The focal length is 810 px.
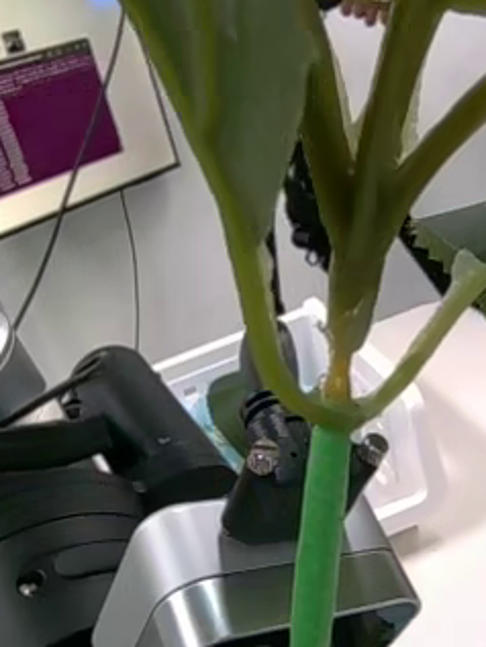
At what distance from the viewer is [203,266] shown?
2.214m

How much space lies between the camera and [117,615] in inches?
4.91

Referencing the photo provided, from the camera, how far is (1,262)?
6.685 ft

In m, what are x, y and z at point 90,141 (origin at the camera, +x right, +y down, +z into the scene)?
(-0.349, -0.420, 1.910)

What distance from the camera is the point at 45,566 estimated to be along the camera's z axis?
0.194 m

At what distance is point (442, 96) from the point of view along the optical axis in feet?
7.212

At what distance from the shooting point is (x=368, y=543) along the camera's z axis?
0.123 metres

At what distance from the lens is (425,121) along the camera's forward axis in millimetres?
2212

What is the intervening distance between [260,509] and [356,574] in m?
0.019

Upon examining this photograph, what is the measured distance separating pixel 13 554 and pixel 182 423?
0.082 m

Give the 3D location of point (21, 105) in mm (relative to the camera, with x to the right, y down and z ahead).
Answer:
(-483, -478, 1819)

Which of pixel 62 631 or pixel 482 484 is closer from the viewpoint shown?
pixel 62 631

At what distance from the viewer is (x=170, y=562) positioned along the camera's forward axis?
11.3cm

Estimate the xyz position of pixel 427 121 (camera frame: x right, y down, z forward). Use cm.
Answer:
(51.2, -55.8, 221.2)

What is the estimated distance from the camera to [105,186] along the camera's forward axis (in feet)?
6.381

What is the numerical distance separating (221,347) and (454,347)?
273mm

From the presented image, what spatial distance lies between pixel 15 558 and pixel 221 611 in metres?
0.107

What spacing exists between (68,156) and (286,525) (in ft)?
6.109

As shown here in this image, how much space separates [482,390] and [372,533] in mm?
722
